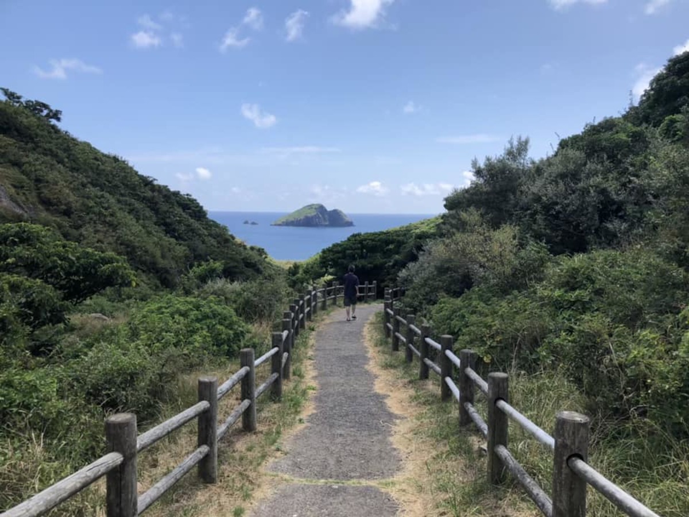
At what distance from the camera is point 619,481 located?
383 cm

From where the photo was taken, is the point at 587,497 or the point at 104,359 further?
the point at 104,359

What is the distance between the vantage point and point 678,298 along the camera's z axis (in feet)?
18.8

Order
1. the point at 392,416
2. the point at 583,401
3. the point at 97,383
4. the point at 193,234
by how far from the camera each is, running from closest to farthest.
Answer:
1. the point at 583,401
2. the point at 97,383
3. the point at 392,416
4. the point at 193,234

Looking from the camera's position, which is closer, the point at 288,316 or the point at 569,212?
the point at 288,316

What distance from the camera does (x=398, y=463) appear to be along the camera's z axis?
525 centimetres

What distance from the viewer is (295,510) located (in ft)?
13.6

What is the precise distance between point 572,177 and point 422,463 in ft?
37.8

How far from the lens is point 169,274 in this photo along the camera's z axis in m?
27.0

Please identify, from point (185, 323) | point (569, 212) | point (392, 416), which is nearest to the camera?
point (392, 416)

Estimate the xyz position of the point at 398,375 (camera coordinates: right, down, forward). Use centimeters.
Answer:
(104, 225, 941)

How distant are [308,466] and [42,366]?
4349 mm

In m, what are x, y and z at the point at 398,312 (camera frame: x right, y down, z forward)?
(1.35, 1.35, 12.34)

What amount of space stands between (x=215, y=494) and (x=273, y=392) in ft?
9.79

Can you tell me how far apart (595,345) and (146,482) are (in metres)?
4.69

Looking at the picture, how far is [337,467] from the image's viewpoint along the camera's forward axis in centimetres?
514

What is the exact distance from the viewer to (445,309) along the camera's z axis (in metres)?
10.8

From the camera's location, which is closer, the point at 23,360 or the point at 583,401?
the point at 583,401

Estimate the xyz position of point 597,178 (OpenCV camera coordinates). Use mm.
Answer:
(6741, -2115, 13008)

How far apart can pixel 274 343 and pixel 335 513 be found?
3517mm

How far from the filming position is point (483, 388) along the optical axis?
470 cm

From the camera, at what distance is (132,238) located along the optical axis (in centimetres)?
2609

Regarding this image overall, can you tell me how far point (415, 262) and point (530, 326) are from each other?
1348 centimetres
